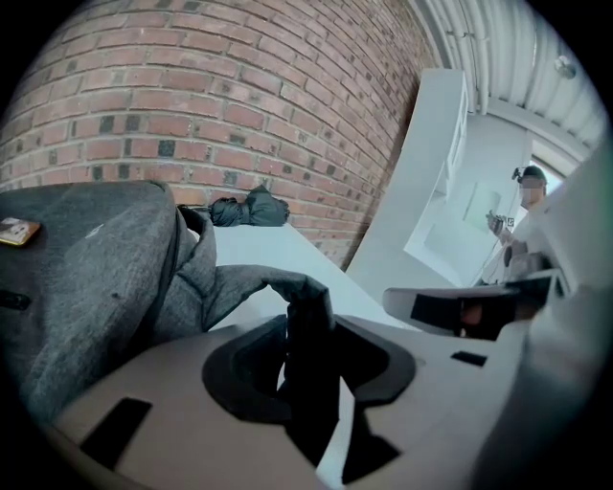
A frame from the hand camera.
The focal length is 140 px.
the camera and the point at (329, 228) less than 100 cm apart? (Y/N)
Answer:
Y.
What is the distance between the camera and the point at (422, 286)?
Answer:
61.3 cm.
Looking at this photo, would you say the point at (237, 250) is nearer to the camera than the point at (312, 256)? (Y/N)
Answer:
Y.
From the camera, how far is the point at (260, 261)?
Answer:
28.5 cm.
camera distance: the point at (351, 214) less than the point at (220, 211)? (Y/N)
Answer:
N.
